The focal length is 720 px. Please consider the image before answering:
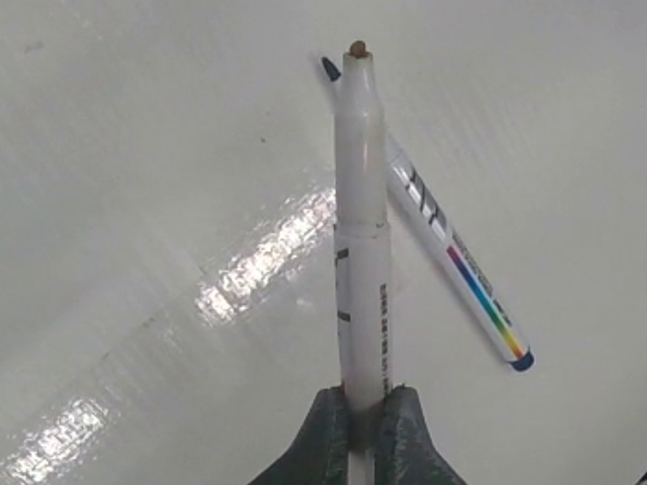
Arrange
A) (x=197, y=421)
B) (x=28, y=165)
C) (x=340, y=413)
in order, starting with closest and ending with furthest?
(x=340, y=413) → (x=28, y=165) → (x=197, y=421)

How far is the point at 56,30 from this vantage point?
0.603 feet

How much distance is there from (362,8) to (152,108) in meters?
0.068

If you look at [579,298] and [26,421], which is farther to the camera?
[579,298]

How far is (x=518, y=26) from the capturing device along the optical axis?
0.239 metres

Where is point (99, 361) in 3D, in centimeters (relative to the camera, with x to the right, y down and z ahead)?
(-6.0, 3.3, 20.3)

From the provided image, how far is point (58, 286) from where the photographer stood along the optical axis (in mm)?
195

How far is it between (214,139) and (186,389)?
0.239 feet

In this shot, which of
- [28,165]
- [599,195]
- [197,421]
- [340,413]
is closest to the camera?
[340,413]

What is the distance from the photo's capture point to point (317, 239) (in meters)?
0.224

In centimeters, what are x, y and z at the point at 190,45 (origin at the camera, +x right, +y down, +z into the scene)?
(-3.4, -5.1, 19.7)

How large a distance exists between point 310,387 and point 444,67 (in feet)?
0.364

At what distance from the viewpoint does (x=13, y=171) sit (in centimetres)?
18.6

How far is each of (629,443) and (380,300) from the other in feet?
0.781

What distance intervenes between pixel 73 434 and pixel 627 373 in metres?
0.222

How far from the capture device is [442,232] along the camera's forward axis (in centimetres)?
23.3

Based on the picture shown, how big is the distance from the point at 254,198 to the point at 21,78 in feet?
0.215

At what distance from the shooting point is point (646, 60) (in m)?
0.267

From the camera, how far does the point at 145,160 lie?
198 mm

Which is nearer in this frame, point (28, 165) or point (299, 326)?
point (28, 165)

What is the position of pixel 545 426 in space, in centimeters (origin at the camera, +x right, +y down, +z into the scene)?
(9.1, 7.5, 28.3)

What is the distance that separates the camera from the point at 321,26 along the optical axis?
211mm

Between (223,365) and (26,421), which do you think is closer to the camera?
(26,421)
